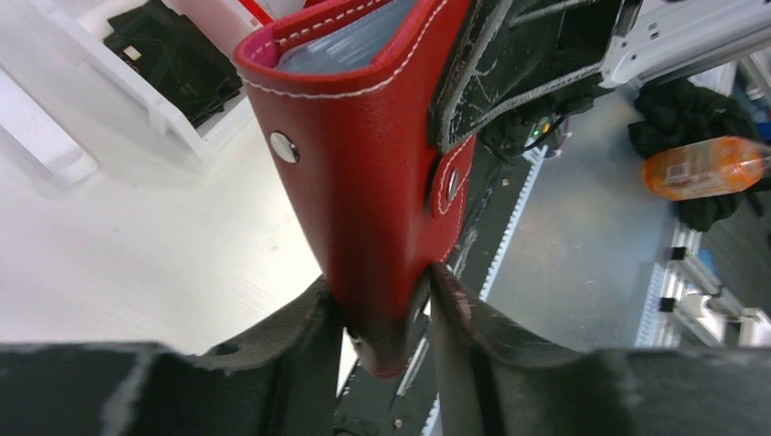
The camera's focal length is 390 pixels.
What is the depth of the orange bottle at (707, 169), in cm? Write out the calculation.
True size ≈ 9.7 cm
Edge pixels: (703, 140), (711, 195)
Size in pixels = sqrt((711 - 703)^2 + (195 - 140)^2) = 56 px
Depth = focal length * true size / size in pixels = 390 * 9.7 / 56 = 67.6 cm
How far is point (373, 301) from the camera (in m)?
0.10
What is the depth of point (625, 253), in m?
0.70
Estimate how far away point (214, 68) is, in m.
0.39
